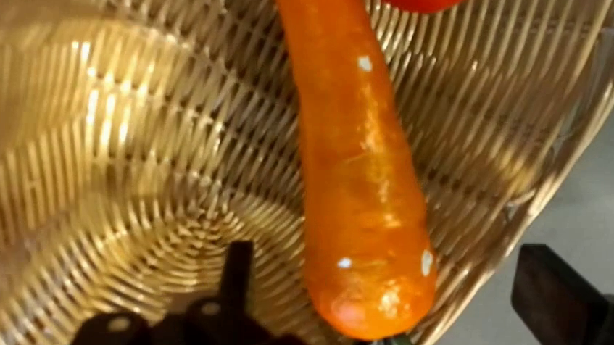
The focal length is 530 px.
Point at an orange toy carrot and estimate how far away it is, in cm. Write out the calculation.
Position in the image: (369, 272)
Edge pixels: (299, 147), (403, 135)
Size in pixels = sqrt((403 - 299)**2 + (147 - 135)**2) = 105 px
Actual size ~ 2.9 cm
Depth = focal length * actual size / size in pixels = 530 * 2.9 / 105 = 14.6 cm
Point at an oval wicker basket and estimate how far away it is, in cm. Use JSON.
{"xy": [96, 143], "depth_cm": 14.9}
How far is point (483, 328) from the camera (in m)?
0.301
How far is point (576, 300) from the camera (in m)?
0.129
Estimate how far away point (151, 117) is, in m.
0.154
